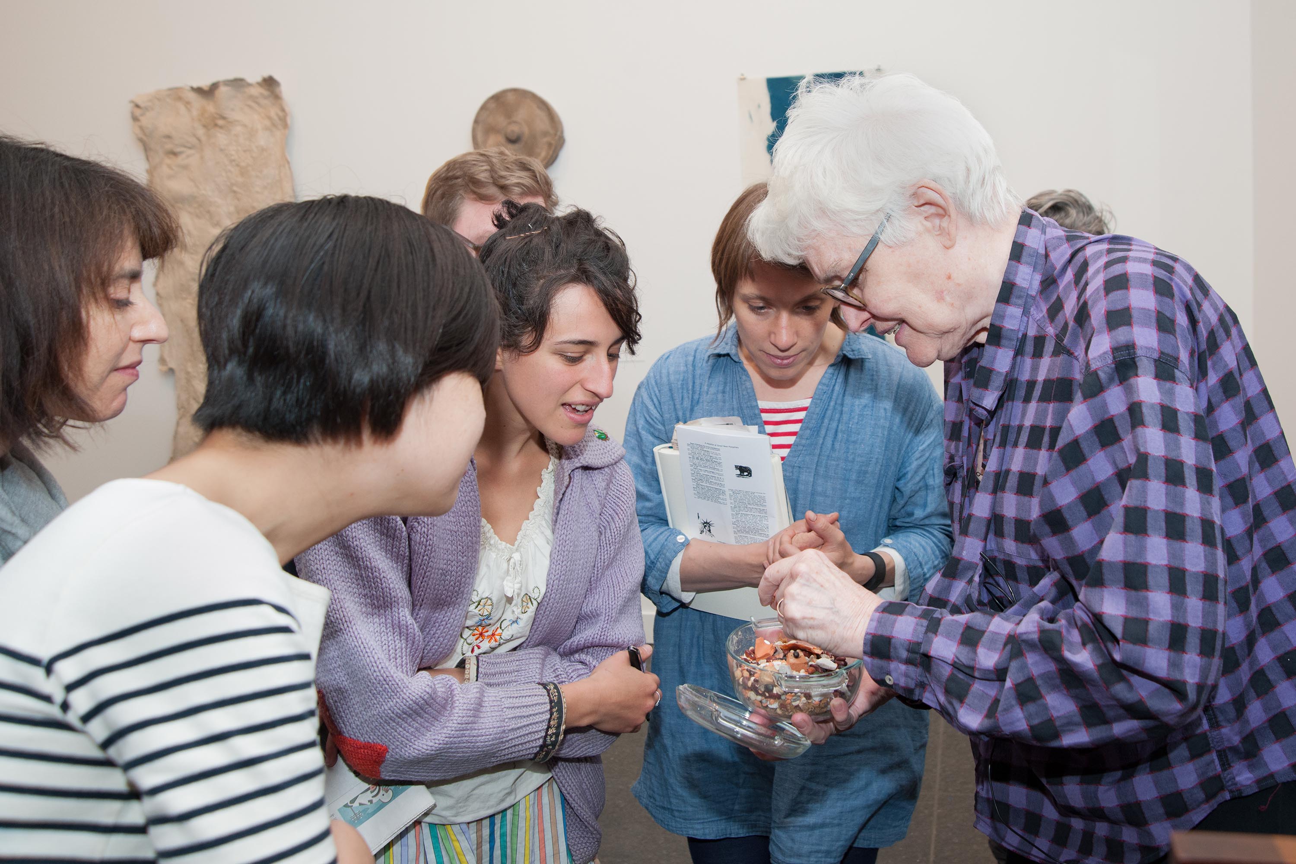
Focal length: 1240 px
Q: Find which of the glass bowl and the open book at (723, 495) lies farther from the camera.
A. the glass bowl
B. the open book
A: B.
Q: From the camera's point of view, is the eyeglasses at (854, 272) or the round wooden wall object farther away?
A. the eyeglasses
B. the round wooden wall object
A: B.
